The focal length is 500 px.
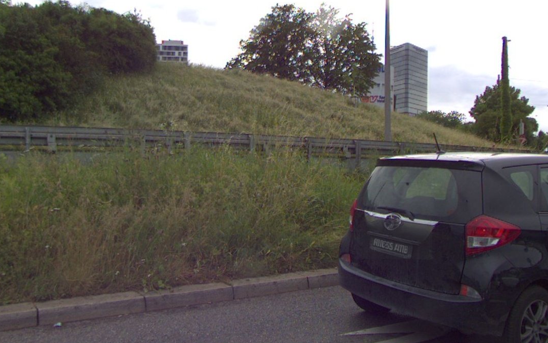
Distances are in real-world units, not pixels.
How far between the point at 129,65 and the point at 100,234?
29.1 meters

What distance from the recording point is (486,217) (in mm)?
3897

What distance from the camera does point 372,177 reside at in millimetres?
4647

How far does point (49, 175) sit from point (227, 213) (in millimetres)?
2317

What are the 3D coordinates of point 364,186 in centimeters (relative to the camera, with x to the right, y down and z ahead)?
(77, 12, 452)

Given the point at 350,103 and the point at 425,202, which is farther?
the point at 350,103

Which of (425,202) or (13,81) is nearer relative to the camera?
(425,202)

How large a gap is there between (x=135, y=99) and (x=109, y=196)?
68.7ft

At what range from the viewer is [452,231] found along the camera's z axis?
399 centimetres

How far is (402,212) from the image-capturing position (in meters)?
4.22

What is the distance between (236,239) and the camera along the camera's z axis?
20.5ft

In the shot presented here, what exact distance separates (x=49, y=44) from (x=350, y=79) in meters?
28.4

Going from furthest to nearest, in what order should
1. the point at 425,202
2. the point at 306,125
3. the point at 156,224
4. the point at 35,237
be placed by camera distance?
the point at 306,125 → the point at 156,224 → the point at 35,237 → the point at 425,202

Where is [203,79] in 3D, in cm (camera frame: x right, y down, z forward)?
(-483, -609, 3418)

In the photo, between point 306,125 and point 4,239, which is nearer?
point 4,239

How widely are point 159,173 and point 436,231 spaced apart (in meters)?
4.10

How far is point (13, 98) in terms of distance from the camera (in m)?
20.9

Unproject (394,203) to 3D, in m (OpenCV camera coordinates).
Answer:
(0.98, 0.25, 4.36)

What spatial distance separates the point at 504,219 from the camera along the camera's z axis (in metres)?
4.11

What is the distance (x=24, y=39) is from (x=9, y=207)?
20.4m

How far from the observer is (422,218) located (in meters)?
4.18

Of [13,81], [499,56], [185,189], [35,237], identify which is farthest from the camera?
[499,56]

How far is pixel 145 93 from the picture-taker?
92.1 feet
